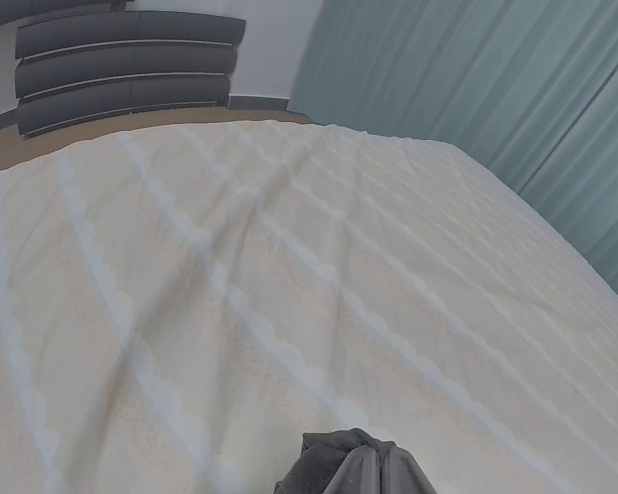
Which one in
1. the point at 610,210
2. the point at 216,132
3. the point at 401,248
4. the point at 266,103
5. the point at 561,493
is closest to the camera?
the point at 561,493

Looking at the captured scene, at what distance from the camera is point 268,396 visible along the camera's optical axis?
0.151m

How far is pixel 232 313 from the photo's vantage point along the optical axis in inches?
7.46

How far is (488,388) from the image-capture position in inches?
7.24

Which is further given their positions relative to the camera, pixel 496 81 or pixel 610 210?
pixel 496 81

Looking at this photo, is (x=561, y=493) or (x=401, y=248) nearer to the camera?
(x=561, y=493)

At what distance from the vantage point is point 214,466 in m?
0.114

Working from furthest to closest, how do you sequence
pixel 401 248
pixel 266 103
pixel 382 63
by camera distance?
pixel 266 103 → pixel 382 63 → pixel 401 248

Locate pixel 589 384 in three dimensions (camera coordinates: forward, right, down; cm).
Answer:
(21.5, 37.1, 16.9)

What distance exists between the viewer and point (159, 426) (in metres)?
0.124

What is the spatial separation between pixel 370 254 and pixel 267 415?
0.186 metres

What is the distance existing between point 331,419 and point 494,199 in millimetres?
721

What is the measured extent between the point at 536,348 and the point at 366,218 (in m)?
0.264

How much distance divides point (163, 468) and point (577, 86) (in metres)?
1.517

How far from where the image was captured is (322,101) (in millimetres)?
1887

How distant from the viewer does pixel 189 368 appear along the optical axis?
6.01 inches

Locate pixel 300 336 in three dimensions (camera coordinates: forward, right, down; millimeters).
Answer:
(188, -7, 61)

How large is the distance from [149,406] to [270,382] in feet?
0.234

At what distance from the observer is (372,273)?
0.849 feet

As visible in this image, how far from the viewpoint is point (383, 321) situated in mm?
216

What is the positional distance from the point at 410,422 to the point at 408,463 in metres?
0.107

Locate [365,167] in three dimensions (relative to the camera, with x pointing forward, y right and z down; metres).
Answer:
(0.465, 0.090, -0.136)

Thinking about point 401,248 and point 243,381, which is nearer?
point 243,381
